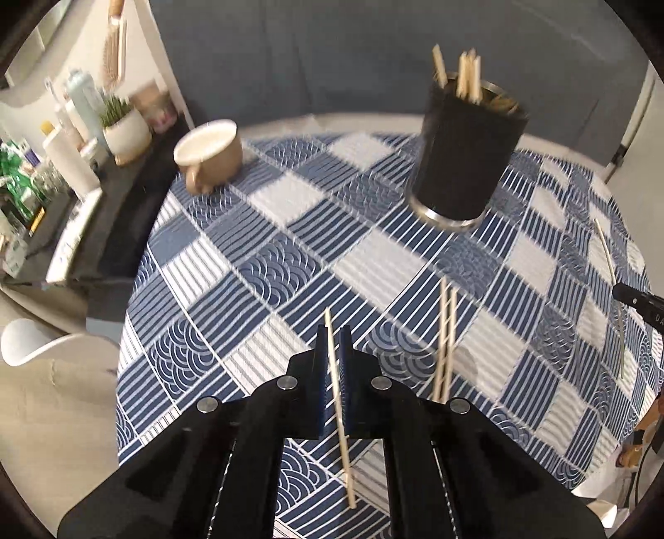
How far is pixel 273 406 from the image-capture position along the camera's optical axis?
64 millimetres

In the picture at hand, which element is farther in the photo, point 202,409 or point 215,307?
point 215,307

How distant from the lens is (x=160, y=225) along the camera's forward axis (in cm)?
31.0

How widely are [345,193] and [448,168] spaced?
0.136m

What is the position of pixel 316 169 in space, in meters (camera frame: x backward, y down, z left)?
(-0.343, -0.143, 0.021)

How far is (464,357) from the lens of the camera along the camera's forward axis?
8.47 inches

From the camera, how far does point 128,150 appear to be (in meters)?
0.289

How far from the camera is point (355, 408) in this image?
0.069 m

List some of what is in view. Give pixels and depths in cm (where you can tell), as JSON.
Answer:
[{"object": "worktop", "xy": [386, 265], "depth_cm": 26.6}, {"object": "chopstick", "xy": [337, 398]}, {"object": "black cup", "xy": [465, 154], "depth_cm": 20.3}, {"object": "tan mug", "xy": [210, 156], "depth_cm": 27.8}]

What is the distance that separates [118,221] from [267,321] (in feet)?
0.815

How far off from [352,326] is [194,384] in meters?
0.170

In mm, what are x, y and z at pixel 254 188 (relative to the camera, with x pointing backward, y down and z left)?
(-330, -113, 106)

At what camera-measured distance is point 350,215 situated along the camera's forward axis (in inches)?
11.82

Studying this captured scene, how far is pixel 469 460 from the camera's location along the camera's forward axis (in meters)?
0.041

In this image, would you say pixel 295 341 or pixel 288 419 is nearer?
pixel 288 419

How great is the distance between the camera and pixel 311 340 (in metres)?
0.233

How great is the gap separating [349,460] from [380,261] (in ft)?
0.657

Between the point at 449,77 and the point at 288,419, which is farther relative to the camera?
the point at 449,77
